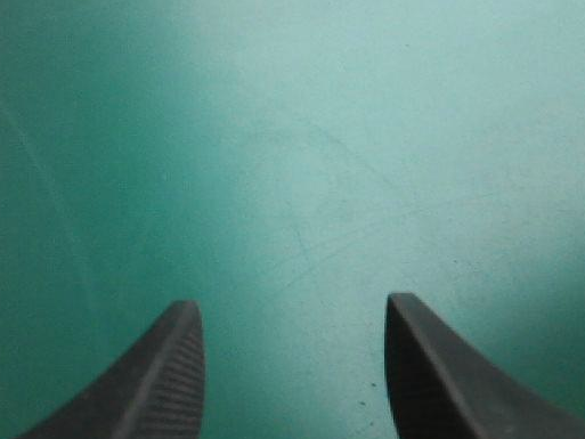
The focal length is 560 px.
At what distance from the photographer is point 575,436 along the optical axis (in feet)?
0.227

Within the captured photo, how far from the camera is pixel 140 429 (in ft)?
0.258

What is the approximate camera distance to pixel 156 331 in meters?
0.101

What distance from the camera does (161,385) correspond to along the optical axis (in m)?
0.089

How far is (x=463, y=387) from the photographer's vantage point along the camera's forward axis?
82mm

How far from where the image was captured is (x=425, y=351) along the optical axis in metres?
0.092

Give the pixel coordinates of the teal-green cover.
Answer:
(303,148)

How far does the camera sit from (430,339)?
0.096 m

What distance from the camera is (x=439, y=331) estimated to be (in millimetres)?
100
